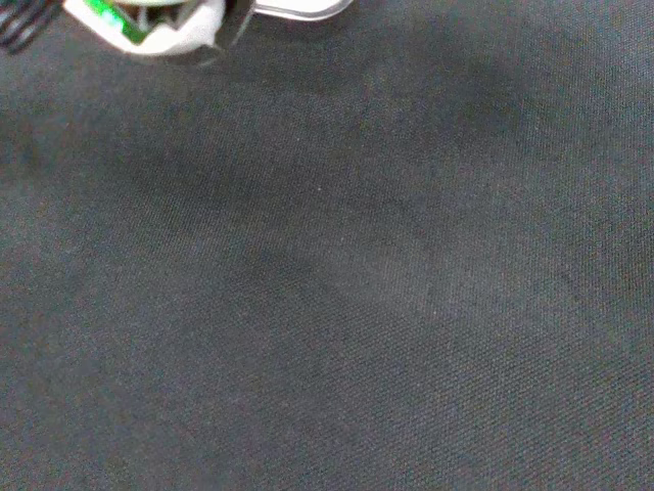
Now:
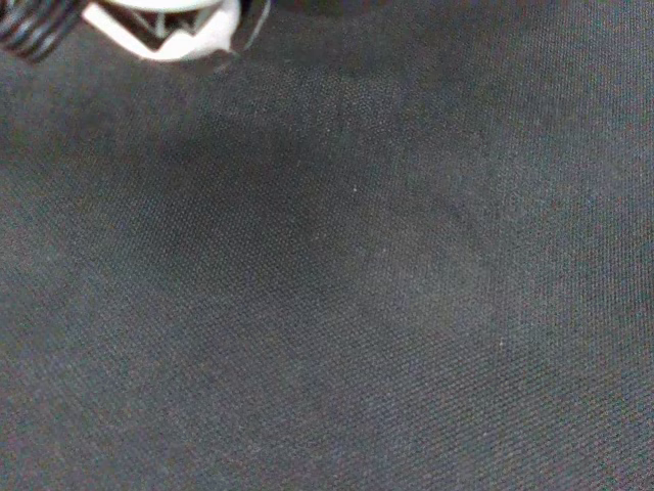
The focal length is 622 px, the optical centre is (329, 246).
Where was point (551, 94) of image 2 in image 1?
[488, 103]
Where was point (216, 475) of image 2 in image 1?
[202, 419]
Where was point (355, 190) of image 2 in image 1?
[319, 189]
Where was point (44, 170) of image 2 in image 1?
[62, 178]
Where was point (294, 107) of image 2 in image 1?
[269, 120]
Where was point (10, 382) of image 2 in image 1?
[39, 349]
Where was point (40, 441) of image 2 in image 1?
[64, 394]
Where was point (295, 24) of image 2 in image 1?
[271, 47]
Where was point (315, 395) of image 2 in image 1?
[282, 356]
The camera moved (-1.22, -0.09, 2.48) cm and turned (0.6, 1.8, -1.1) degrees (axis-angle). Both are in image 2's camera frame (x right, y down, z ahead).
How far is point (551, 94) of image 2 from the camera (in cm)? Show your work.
Match in image 1: (488, 103)
Lens distortion: small
Corrected for the turn = (488, 103) rotated by (-0.6, -1.8, 1.1) degrees = (470, 114)
Shift in x = 470 − 551 = -81 px
Pixels from centre = 470 − 329 = 141 px
Depth = (focal length × move right − pixels from centre × move ahead) / shift = (622 × (-1.22) − 141 × 2.48) / (-81) = (-758.84 − 349.68) / (-81) = -1108.52 / (-81) = 13.7 cm
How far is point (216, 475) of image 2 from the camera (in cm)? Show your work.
Match in image 1: (202, 419)
Lens distortion: small
Corrected for the turn = (202, 419) rotated by (-0.6, -1.8, 1.1) degrees = (178, 425)
Shift in y = 425 − 475 = -50 px
Pixels from centre = 425 − 246 = 179 px
Depth = (focal length × move down − pixels from centre × move ahead) / shift = (622 × (-0.09) − 179 × 2.48) / (-50) = (-55.98 − 443.92) / (-50) = -499.9 / (-50) = 10.0 cm
